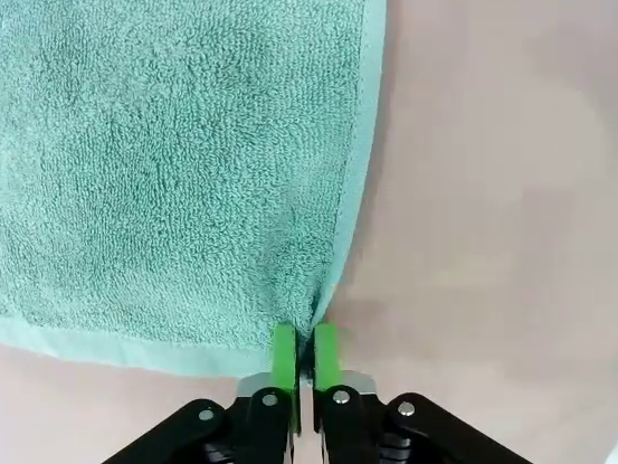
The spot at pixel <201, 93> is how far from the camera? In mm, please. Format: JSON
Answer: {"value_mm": 132}
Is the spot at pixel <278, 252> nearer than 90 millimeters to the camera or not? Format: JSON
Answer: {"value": false}
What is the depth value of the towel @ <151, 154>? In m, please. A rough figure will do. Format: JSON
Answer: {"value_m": 0.14}
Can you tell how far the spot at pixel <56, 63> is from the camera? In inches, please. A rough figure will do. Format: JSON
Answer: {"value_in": 5}
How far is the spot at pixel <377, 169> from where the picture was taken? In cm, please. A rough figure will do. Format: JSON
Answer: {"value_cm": 14}
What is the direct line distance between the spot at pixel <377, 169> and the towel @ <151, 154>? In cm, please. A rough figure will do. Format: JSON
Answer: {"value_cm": 8}
